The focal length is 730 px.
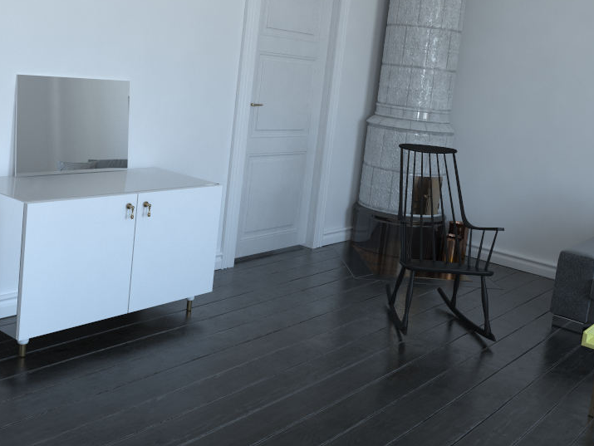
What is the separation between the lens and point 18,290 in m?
3.20

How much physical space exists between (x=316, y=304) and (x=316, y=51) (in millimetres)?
2000

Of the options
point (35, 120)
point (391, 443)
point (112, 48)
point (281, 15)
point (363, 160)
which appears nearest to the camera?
point (391, 443)

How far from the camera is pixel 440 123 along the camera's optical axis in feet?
19.0

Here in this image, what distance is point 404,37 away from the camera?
18.5 feet

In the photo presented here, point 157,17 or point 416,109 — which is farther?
point 416,109

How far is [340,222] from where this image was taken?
6.12 m

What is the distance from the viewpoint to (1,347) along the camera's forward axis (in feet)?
11.2

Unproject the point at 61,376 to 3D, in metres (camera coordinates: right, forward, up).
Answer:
(-1.02, 3.22, -0.66)

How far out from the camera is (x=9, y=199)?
125 inches

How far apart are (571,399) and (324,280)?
6.16ft

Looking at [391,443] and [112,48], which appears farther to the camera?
[112,48]

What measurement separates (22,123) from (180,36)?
1.15 m

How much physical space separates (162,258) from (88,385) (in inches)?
32.7

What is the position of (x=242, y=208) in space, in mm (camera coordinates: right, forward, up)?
(-387, 5168, 107)

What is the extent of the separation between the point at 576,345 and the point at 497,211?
6.01 ft

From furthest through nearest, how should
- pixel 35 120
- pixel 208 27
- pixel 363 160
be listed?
pixel 363 160
pixel 208 27
pixel 35 120

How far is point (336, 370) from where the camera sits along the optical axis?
11.9 ft

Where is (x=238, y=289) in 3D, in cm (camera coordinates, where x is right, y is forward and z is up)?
(-37, 464, -41)

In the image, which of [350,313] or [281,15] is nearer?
[350,313]

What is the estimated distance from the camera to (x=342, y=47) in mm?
5554

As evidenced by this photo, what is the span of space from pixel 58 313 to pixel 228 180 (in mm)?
1793

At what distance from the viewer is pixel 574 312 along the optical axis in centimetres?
456
